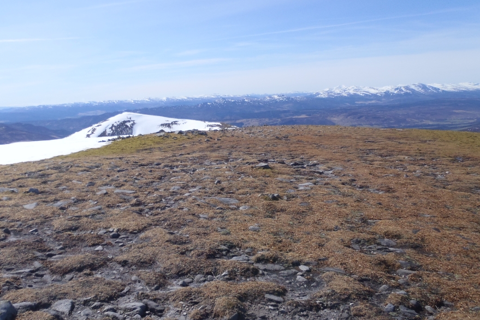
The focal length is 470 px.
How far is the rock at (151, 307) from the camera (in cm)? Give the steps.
Edges: (142, 301), (163, 312)
Physical size ≈ 19.8 cm
Size in the image = √((163 − 142)² + (312 − 301)²) = 24 px
Distance from the camera = focal length × physical size / size in the image = 470 × 19.8 / 24 = 387.8 cm
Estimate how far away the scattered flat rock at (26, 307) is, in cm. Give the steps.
Edges: (15, 308), (39, 304)
Physical size ≈ 20.8 cm
Size in the image = √((39 − 15)² + (308 − 304)²) = 24 px
Distance from the camera = focal length × physical size / size in the image = 470 × 20.8 / 24 = 407.3 cm
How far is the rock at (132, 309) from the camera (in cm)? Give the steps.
Edges: (119, 304), (146, 311)
Physical size ≈ 22.9 cm
Size in the image = √((146 − 119)² + (311 − 304)²) = 28 px
Distance from the camera = focal length × physical size / size in the image = 470 × 22.9 / 28 = 384.4 cm
